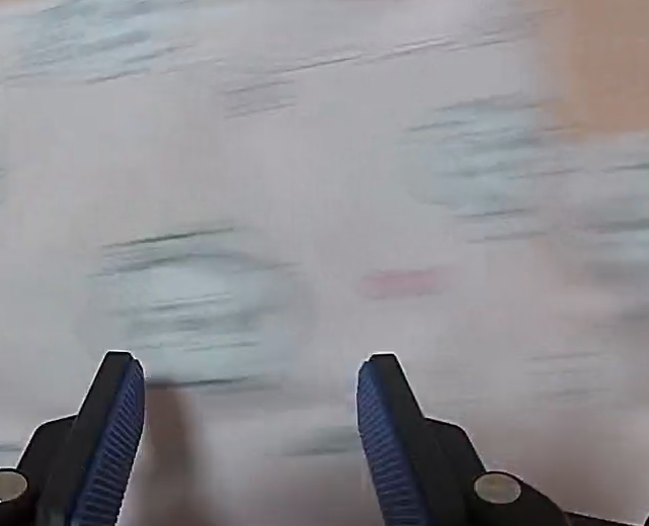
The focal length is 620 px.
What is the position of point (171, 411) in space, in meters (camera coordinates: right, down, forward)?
(-0.033, 0.033, 0.132)

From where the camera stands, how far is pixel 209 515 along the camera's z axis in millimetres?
124

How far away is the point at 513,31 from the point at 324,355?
11.7 cm

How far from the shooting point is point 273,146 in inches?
6.23

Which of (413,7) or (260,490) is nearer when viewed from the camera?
(260,490)

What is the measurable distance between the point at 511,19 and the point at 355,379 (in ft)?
0.407

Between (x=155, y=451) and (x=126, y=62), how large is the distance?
10.9cm

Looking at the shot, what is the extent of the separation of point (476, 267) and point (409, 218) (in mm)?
20

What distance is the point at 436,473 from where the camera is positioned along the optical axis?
0.281 ft

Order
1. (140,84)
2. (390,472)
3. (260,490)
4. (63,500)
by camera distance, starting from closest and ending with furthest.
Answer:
(63,500), (390,472), (260,490), (140,84)

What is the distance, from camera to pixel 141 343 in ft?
0.451

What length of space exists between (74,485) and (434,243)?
0.101m

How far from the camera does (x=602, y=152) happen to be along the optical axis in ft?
0.539

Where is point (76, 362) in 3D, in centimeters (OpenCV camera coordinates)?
(-5.6, 2.4, 13.4)

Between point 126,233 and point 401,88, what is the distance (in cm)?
8.3

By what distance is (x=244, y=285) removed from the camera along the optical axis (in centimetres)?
14.4

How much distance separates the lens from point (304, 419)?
133 millimetres

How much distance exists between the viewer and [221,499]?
0.126m

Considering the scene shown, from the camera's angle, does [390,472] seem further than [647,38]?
No

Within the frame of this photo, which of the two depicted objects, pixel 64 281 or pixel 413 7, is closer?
pixel 64 281

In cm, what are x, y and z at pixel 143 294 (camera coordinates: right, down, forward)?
(-4.2, 0.8, 14.2)

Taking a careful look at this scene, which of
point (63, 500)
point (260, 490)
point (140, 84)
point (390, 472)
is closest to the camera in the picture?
point (63, 500)

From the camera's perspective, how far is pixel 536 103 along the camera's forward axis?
0.554 feet
